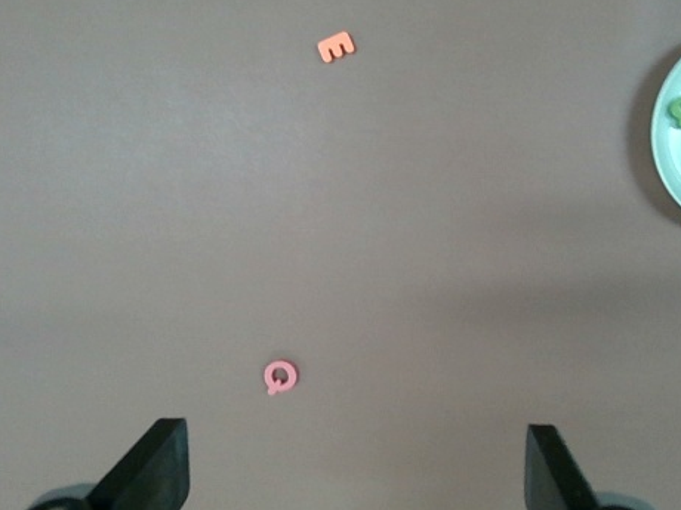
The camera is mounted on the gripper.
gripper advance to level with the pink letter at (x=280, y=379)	416 millimetres
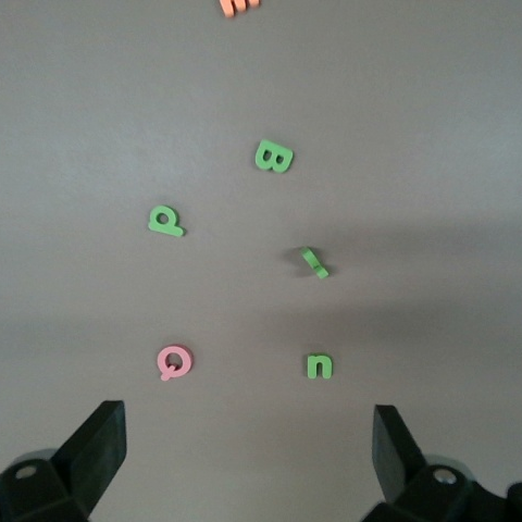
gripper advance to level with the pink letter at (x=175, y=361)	245 millimetres
